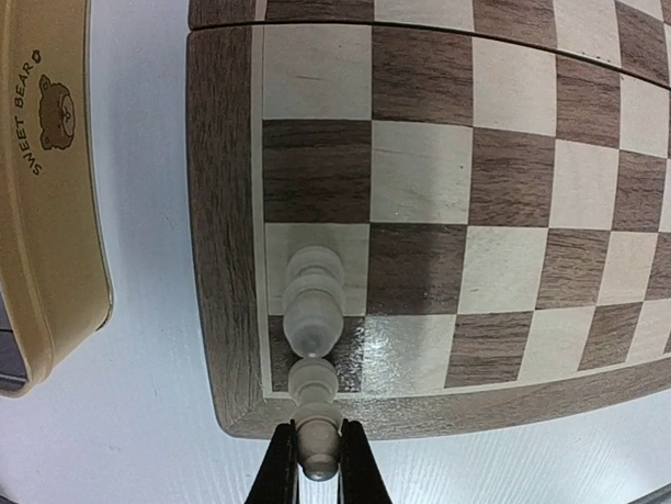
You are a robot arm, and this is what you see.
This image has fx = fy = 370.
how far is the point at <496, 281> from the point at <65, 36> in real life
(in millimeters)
About 176 millimeters
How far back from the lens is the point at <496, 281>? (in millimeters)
About 116 millimeters
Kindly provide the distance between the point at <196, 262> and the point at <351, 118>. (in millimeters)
About 64 millimeters
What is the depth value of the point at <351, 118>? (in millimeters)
About 101 millimeters
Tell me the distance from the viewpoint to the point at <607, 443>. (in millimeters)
About 176 millimeters
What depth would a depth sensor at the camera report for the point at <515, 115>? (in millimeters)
About 101 millimeters
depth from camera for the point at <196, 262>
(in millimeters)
About 111 millimeters
